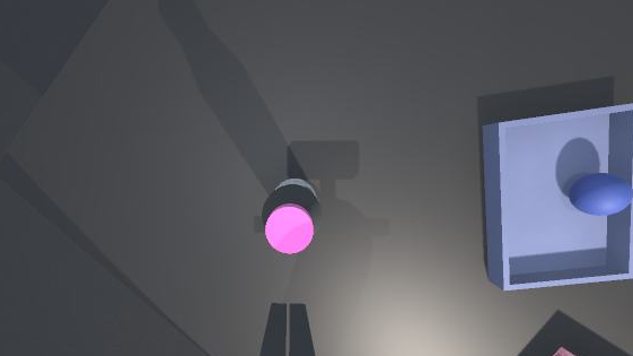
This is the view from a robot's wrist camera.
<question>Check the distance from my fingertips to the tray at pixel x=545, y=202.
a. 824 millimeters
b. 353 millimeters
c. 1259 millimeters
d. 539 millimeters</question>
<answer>b</answer>
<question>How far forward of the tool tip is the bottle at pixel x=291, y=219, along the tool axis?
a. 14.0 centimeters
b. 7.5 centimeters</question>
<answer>b</answer>
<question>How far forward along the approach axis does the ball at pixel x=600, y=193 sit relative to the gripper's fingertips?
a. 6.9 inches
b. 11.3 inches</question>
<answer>a</answer>
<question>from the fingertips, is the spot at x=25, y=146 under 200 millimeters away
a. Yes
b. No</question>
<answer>b</answer>
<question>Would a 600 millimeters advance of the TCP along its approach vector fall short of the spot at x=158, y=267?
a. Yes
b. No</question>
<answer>b</answer>
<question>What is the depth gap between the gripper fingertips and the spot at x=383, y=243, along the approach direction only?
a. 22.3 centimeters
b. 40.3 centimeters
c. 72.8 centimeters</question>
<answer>a</answer>
